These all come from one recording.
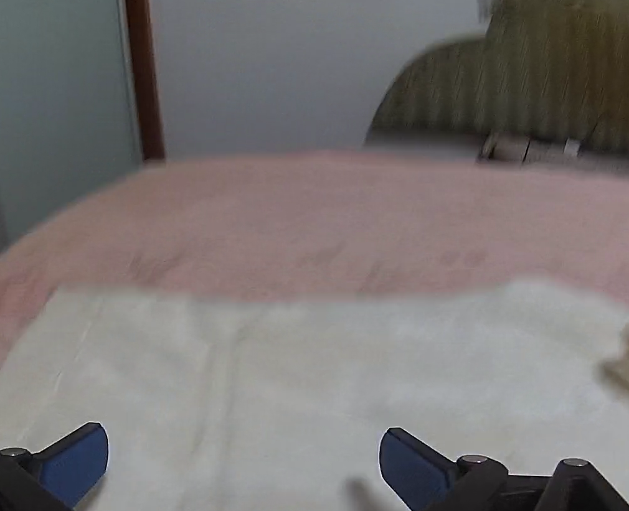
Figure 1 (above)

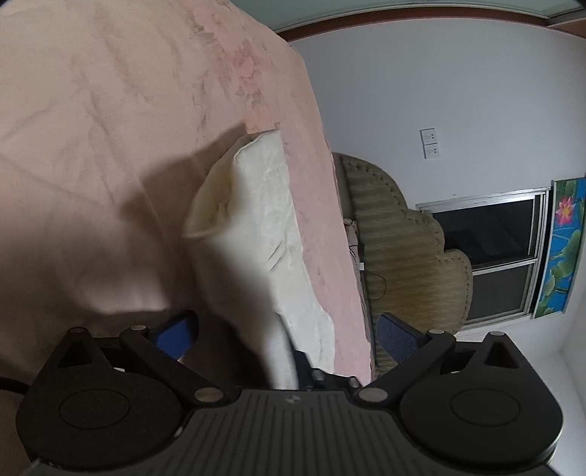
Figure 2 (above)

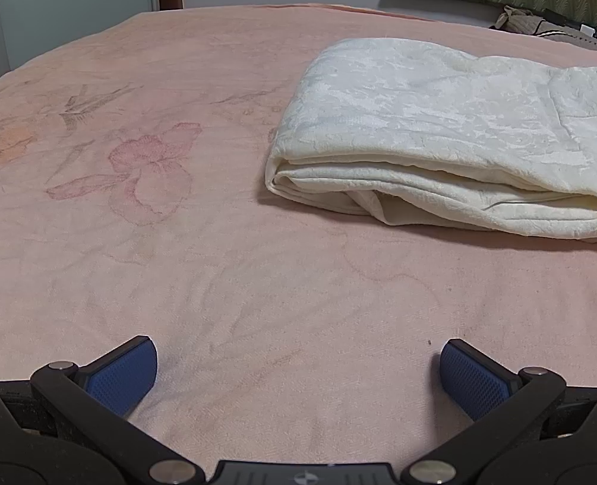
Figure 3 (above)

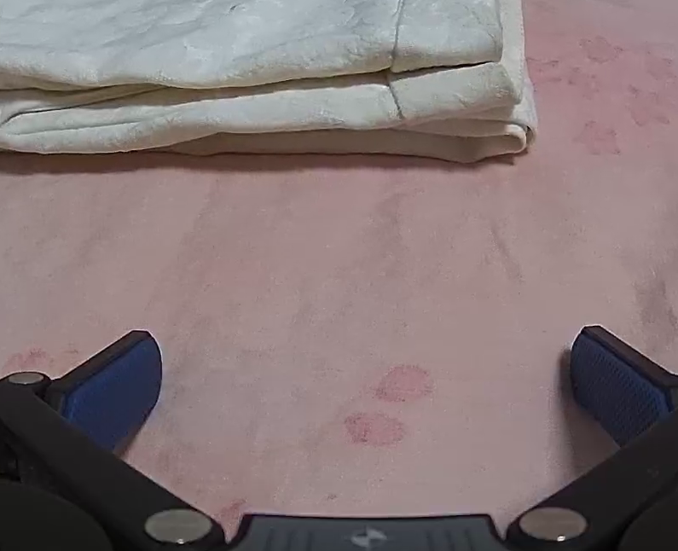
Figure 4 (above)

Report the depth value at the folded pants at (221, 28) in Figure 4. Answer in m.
0.19 meters.
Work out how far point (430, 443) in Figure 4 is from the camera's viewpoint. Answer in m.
0.13 meters.
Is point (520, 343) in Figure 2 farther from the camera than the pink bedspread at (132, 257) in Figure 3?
Yes.
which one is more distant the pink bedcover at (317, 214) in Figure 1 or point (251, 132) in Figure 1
Point (251, 132) in Figure 1.
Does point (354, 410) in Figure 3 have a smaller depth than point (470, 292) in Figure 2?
Yes.
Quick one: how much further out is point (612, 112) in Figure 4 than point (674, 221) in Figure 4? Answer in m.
0.04 meters.
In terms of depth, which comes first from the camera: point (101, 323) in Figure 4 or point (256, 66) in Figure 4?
Point (101, 323) in Figure 4.
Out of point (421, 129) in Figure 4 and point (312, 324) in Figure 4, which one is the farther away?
Point (421, 129) in Figure 4.
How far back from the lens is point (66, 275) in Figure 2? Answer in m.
0.09 meters.
